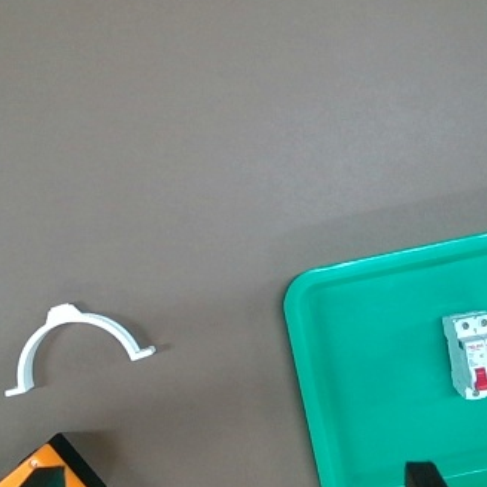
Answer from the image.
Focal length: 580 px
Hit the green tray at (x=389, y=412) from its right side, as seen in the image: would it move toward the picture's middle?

Yes.

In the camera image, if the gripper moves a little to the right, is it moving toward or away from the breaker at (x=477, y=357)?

Toward.

